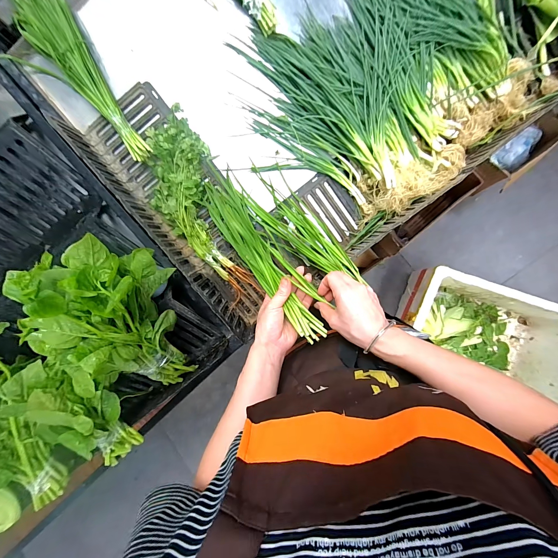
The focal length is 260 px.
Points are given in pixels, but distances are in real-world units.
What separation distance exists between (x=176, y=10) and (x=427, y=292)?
1.08 meters

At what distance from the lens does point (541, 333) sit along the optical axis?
1.13 metres

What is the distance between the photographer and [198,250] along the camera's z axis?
563 millimetres

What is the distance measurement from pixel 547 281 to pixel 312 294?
58.73 inches

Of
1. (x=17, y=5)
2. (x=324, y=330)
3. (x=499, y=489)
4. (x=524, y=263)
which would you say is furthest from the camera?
(x=524, y=263)

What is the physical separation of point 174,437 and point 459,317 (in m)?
1.61

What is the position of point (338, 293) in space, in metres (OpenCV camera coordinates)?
(0.085, 0.021, 0.372)

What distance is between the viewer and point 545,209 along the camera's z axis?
1268 millimetres

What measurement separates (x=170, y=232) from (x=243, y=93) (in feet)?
1.09

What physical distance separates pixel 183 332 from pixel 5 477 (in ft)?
1.35

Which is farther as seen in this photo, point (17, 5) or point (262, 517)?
point (17, 5)

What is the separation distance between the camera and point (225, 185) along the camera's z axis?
0.57 m

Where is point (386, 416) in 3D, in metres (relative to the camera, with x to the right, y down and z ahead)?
(0.096, 0.123, 0.232)

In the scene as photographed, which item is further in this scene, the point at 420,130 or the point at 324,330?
the point at 420,130

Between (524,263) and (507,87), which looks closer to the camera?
(507,87)

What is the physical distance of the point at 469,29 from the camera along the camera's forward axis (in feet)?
1.58

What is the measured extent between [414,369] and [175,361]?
0.44 metres

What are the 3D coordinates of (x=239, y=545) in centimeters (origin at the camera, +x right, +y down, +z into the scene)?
(-2.5, 16.9, 16.5)

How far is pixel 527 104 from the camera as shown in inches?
20.95

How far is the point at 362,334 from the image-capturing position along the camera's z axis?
0.36 metres

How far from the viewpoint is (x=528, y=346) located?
116.8 centimetres

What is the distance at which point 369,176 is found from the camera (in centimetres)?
53.8

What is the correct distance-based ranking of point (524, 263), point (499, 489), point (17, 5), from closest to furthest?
point (499, 489)
point (17, 5)
point (524, 263)
